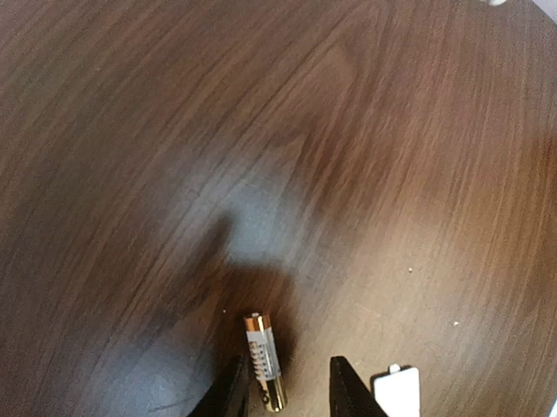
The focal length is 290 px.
* **viewer distance to pixel (465, 102):** 154 mm.
* **viewer distance to pixel (412, 107):** 146 mm.
* **viewer distance to pixel (365, 22):** 154 mm.
* **viewer distance to pixel (295, 79):** 139 mm.
